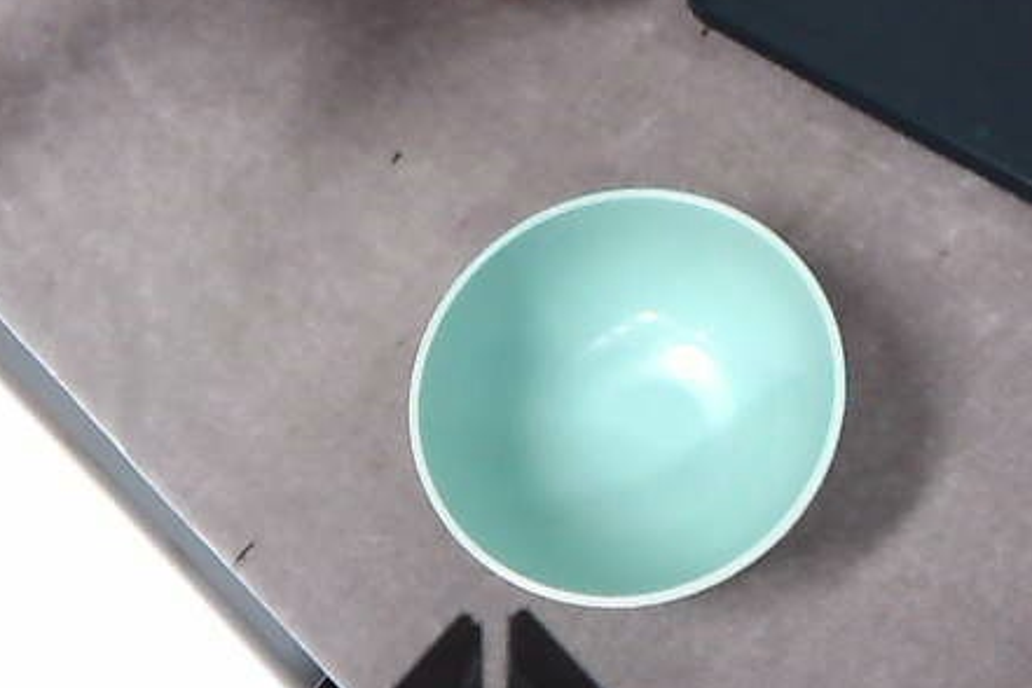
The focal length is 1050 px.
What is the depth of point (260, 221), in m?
0.42
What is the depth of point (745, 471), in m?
0.33
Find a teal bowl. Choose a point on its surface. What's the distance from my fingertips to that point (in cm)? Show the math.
Where the fingertips would meet: at (497, 648), depth ≈ 12.3 cm
Teal bowl: at (628, 391), depth ≈ 34.7 cm
Ahead = object depth - fingertip depth = 34.7 - 12.3 = 22.4 cm
Right of the fingertips ≈ 4.5 cm
Down from the fingertips ≈ -3.1 cm
Straight-line distance = √(ahead² + right² + down²) = √(22.4² + 4.5² + (-3.1)²) = 23.1 cm
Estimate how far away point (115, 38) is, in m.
0.48
